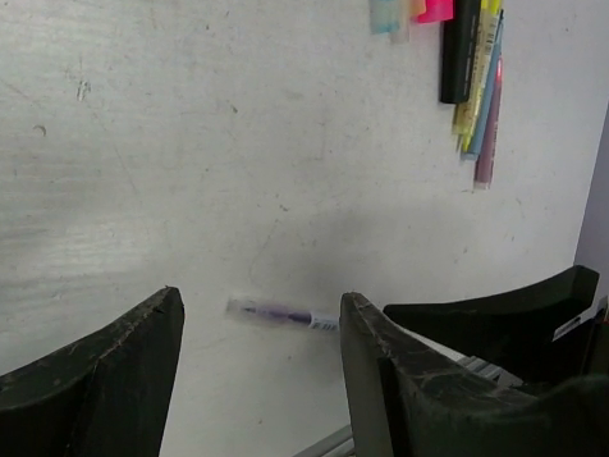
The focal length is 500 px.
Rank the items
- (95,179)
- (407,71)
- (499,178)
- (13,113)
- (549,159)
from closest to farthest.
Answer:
(13,113) < (95,179) < (407,71) < (499,178) < (549,159)

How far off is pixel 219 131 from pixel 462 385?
160 mm

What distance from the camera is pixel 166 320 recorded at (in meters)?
0.128

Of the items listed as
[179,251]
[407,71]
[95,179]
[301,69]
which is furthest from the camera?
[407,71]

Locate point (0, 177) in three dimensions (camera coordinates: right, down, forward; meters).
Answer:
(-0.095, -0.016, 0.152)

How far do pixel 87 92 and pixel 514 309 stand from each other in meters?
0.218

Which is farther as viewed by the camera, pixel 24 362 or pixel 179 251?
pixel 179 251

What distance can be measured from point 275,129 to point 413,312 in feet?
0.461

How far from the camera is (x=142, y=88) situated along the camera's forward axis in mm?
182

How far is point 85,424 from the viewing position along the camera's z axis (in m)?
0.075

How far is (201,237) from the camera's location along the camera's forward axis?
0.708 feet

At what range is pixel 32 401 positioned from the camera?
6.6 cm

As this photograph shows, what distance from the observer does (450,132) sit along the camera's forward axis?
359 mm

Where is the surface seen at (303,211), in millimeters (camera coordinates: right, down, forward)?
(-1, -8, 261)

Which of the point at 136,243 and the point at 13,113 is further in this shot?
the point at 136,243

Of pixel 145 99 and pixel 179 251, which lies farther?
pixel 179 251

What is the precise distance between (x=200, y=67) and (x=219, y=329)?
4.60 inches

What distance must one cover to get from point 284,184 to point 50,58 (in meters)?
0.120

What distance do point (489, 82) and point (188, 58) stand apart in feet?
0.811

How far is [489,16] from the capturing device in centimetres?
34.7

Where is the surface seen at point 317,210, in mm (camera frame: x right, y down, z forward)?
(7, -9, 269)

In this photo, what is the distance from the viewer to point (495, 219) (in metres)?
0.451

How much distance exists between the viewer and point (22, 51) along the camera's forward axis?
0.493ft
